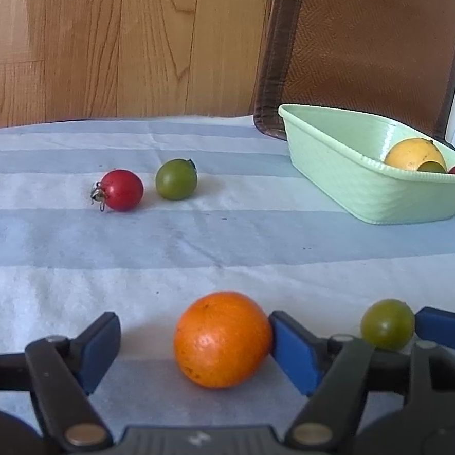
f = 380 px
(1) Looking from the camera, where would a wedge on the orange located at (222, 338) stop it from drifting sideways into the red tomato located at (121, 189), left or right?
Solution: left
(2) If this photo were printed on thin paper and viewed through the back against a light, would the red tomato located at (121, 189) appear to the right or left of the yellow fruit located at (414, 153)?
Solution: right
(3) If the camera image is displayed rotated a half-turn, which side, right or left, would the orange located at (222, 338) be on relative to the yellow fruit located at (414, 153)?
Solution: right
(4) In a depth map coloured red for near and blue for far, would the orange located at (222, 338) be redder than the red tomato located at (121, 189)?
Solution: yes
